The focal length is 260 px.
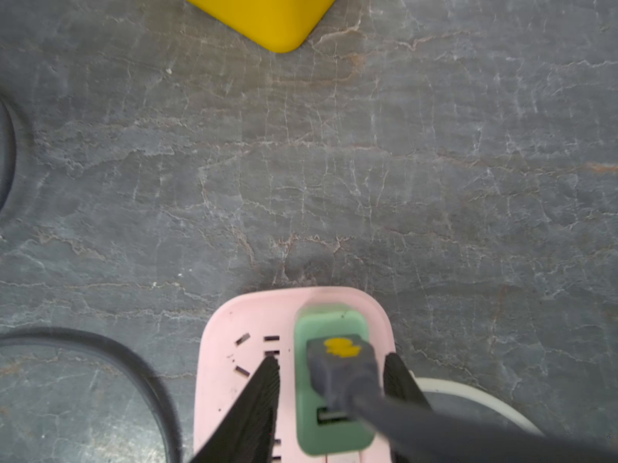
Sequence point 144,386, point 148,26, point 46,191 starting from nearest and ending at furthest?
1. point 144,386
2. point 46,191
3. point 148,26

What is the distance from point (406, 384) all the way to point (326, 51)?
210 millimetres

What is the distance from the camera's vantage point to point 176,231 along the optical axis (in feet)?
0.567

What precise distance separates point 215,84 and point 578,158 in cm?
26.7

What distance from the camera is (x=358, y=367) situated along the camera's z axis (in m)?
0.075

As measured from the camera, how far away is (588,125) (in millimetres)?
177

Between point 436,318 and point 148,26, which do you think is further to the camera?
point 148,26

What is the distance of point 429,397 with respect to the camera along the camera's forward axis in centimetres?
14.8

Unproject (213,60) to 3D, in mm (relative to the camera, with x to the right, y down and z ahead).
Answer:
(-71, -120, 199)

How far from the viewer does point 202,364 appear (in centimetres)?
12.7

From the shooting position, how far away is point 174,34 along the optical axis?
0.671 ft

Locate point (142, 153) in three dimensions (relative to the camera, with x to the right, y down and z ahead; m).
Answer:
(-0.113, -0.050, 0.185)

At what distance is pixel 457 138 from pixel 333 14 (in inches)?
5.31

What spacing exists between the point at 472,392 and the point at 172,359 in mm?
173

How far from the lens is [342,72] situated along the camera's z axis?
0.193 metres

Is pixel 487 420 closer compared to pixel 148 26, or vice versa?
pixel 487 420

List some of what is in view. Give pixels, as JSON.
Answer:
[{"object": "grey USB plug", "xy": [341, 373]}, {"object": "green charger", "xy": [331, 321]}]

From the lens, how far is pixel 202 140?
0.185 metres
